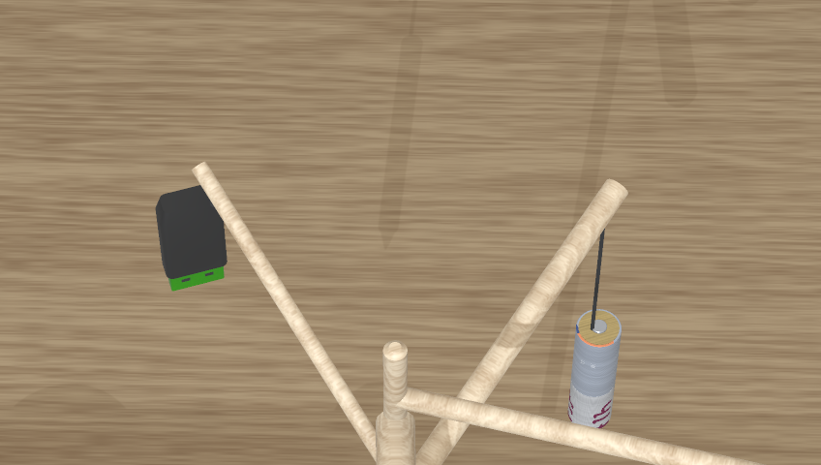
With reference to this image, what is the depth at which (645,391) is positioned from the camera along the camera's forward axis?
7.118 feet

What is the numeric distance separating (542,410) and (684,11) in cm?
44.0

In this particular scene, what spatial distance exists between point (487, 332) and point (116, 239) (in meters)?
0.323

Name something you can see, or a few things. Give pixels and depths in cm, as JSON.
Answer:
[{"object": "battery", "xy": [594, 369], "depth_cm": 108.6}]

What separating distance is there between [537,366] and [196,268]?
1207mm

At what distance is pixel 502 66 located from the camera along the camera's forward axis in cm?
236.4

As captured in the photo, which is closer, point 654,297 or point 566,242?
point 566,242

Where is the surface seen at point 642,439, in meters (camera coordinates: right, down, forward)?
(0.076, 0.068, 0.886)

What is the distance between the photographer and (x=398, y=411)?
908 millimetres

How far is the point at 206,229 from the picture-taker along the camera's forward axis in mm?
976

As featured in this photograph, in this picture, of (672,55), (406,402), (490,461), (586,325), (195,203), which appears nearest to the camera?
(406,402)

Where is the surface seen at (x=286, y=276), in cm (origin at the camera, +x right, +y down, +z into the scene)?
(-10.3, 3.7, 223.4)

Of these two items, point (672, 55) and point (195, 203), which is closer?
point (195, 203)

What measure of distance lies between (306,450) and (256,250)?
1.194 metres

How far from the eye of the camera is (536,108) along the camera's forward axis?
2337 millimetres

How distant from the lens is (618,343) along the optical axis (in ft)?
3.537

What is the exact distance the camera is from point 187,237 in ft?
3.206

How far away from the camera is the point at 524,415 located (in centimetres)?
89.5
